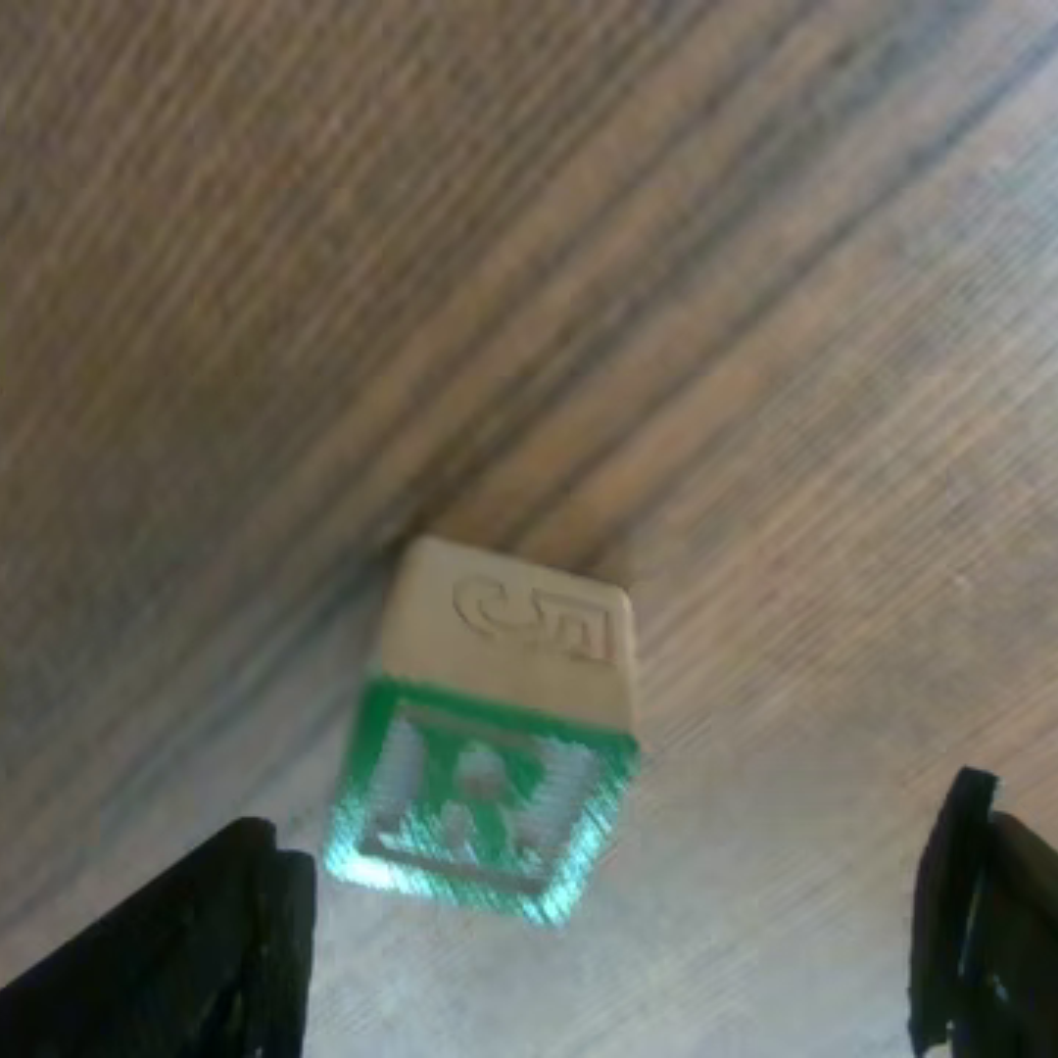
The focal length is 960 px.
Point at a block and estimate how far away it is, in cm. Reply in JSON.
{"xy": [495, 733], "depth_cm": 10.0}
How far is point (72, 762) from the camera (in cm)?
14.2
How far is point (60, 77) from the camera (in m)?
0.100
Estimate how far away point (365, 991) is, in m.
0.165
